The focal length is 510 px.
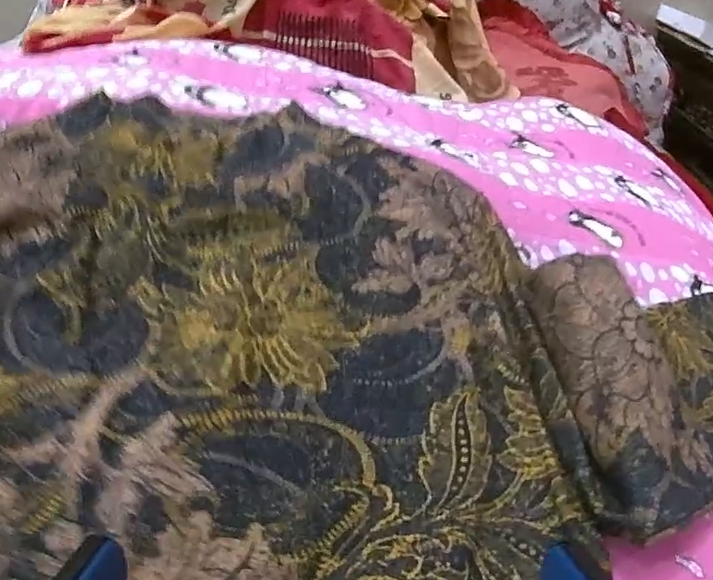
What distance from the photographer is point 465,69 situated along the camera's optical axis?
30.93 inches

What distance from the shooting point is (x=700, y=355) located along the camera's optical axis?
0.919 feet

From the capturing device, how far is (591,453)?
0.635 ft

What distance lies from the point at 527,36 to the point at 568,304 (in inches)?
32.50

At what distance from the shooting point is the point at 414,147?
362 mm

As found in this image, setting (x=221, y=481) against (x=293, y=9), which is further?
(x=293, y=9)

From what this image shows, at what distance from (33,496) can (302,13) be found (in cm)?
73.5

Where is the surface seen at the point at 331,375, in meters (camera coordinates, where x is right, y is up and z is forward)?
(-0.011, -0.037, 0.215)

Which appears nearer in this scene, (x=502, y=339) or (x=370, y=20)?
(x=502, y=339)

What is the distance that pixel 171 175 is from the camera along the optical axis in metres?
0.270

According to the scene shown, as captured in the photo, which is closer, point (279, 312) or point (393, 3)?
point (279, 312)

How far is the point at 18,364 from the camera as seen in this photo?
0.604 ft

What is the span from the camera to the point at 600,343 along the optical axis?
8.54 inches

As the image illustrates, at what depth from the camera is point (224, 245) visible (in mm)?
251

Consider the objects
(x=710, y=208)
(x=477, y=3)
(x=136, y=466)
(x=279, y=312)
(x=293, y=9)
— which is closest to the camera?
(x=136, y=466)

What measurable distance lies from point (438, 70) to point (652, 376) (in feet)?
2.142

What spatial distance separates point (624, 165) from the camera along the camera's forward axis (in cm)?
46.4

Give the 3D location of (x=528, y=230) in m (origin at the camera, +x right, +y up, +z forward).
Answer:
(0.115, 0.043, 0.326)

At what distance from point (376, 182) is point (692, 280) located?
257 mm

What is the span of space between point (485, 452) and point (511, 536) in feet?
0.129

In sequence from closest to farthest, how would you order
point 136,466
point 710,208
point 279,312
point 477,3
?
1. point 136,466
2. point 279,312
3. point 710,208
4. point 477,3

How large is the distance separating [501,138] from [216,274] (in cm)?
34.7

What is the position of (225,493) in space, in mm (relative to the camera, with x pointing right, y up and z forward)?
(-48, -72, 166)
